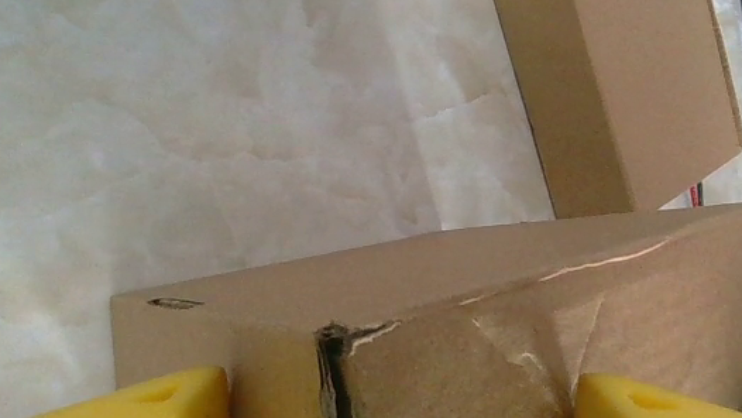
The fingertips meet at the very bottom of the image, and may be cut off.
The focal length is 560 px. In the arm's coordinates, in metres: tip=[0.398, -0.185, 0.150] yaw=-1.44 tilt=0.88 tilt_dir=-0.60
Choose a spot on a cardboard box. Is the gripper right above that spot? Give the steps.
Cardboard box: at (607, 14)
Going straight down, the gripper lands at: (403, 399)
Error right in the image: about 0.193 m
Error up in the image: about 0.159 m
Image right, in the arm's axes = (cos(yaw), sin(yaw)) = (cos(-1.44), sin(-1.44)) = (0.130, -0.991)
Image up, in the arm's axes = (-sin(yaw), cos(yaw)) = (0.991, 0.130)
Move = error right * image right + error up * image up = 0.193 * (0.130, -0.991) + 0.159 * (0.991, 0.130) = (0.183, -0.171) m
New position = tip + move = (0.398, -0.185) + (0.183, -0.171) = (0.581, -0.356) m
Distance to move = sqrt(0.183^2 + (-0.171)^2) = 0.250 m
Lined up (within 0.02 m)? 0.250 >= 0.02, so no
